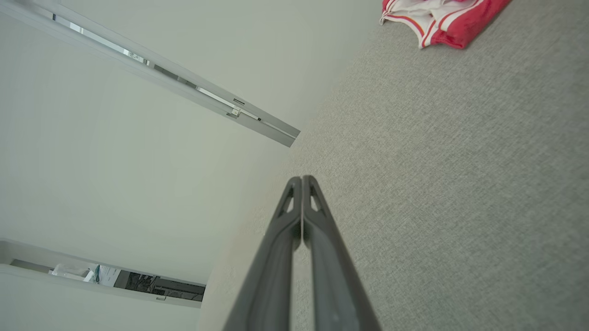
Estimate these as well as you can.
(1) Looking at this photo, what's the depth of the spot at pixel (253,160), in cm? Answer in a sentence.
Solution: In this image, the depth of the spot at pixel (253,160) is roughly 86cm.
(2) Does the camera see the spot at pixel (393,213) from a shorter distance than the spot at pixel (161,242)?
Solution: Yes
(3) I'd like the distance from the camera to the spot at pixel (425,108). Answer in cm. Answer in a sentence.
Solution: The range from the camera to the spot at pixel (425,108) is 20cm.
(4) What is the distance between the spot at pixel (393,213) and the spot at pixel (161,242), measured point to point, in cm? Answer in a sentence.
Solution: Measured point to point, the spot at pixel (393,213) and the spot at pixel (161,242) are 116cm apart.
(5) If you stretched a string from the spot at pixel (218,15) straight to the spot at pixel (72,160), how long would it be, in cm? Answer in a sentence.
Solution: The distance of the spot at pixel (218,15) from the spot at pixel (72,160) is about 72cm.
